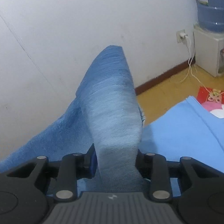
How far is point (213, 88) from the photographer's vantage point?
1.166 m

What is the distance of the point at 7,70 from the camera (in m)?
0.899

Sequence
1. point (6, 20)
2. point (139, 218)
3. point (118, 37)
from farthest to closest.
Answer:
point (118, 37), point (6, 20), point (139, 218)

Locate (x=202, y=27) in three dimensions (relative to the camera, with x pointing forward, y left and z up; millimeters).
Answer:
(1123, -769, 730)

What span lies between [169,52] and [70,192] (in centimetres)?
146.8

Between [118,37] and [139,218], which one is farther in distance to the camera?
[118,37]

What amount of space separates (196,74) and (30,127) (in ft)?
4.920

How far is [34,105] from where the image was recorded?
1.132m

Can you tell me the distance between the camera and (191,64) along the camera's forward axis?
143.6 cm

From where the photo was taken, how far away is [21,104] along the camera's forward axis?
3.550 ft

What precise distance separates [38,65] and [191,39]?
1.313 metres

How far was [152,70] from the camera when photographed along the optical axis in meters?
1.378

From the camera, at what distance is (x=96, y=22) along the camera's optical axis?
0.967m

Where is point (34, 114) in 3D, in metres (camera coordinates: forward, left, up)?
(1.175, 0.598, -0.018)

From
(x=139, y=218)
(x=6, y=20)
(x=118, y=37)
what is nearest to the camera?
(x=139, y=218)

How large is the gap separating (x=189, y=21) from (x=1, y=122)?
70.13 inches

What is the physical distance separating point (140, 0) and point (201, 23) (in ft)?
1.929

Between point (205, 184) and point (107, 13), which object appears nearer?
point (205, 184)

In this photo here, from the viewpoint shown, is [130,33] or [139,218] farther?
[130,33]

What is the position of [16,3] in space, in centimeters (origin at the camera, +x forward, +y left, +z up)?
(68.3, 55.4, 63.4)

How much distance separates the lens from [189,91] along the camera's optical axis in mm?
1195

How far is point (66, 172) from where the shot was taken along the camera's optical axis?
7.5 centimetres

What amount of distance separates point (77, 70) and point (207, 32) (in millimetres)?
1094
